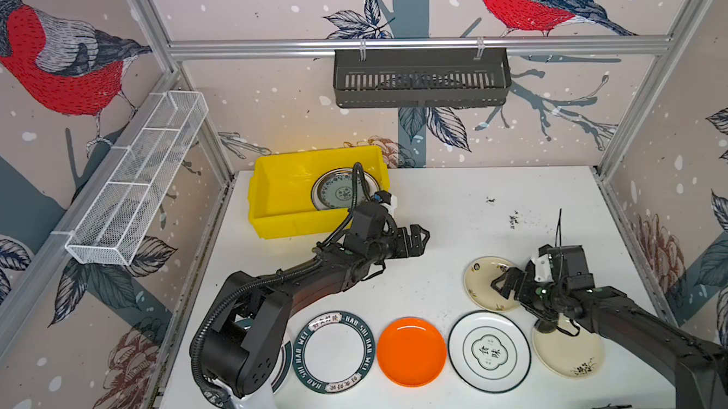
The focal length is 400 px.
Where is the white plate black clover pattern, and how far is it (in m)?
(488, 352), 0.873 m
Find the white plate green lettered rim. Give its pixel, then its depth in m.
(333, 352), 0.877 m
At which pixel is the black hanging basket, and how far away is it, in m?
(361, 81), 0.968 m
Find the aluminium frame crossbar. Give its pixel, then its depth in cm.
(183, 50), 95.9 cm
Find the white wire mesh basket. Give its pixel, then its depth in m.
(146, 160), 0.838 m
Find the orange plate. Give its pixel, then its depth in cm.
(412, 351), 87.5 cm
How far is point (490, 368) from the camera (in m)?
0.849
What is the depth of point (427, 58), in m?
0.969
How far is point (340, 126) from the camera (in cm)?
116.6
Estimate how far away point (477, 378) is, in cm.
83.3
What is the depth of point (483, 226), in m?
1.124
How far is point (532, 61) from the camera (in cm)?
102.8
